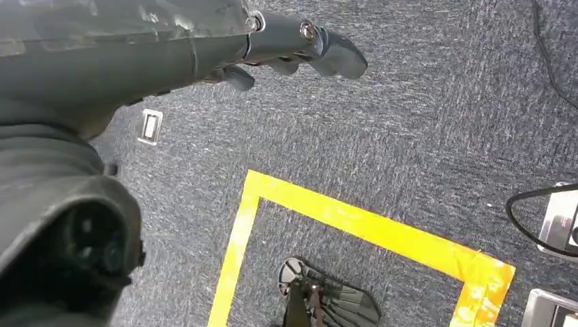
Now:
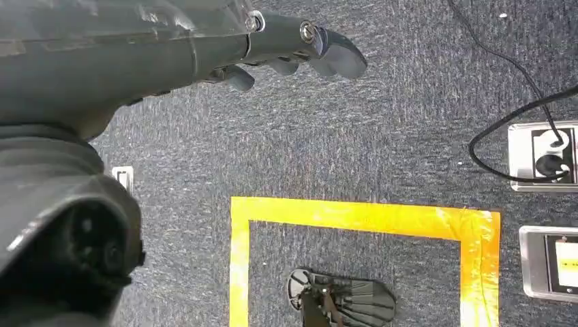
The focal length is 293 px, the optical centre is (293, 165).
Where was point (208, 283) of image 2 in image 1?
[207, 243]
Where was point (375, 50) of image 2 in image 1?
[436, 62]
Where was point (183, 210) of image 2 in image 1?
[199, 169]
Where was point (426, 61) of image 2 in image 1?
[487, 88]
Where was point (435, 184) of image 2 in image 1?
[455, 218]
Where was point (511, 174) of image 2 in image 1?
[541, 233]
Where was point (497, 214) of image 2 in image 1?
[513, 268]
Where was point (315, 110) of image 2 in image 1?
[354, 108]
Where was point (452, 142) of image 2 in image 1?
[488, 181]
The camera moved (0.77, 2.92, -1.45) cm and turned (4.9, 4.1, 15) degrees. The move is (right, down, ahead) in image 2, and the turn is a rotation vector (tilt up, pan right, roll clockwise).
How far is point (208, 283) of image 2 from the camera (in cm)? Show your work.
Same point in image 1: (207, 243)
Lens distortion: small
With the camera's turn undone = (207, 243) rotated by (-4.9, -4.1, -15) degrees = (209, 296)
Disparity in y = 296 - 283 = 13 px
Pixels from centre = 296 - 165 = 131 px
Depth = (focal length × move down - pixels from centre × move ahead) / disparity = (293 × 2.92 - 131 × (-1.45)) / 13 = (855.56 - (-189.95)) / 13 = 1045.51 / 13 = 80.4 cm
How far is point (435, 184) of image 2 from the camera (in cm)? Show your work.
Same point in image 1: (455, 218)
Lens distortion: small
With the camera's turn undone = (455, 218) rotated by (-4.9, -4.1, -15) degrees = (442, 201)
Disparity in y = 201 - 184 = 17 px
Pixels from centre = 201 - 165 = 36 px
Depth = (focal length × move down - pixels from centre × move ahead) / disparity = (293 × 2.92 - 36 × (-1.45)) / 17 = (855.56 - (-52.2)) / 17 = 907.76 / 17 = 53.4 cm
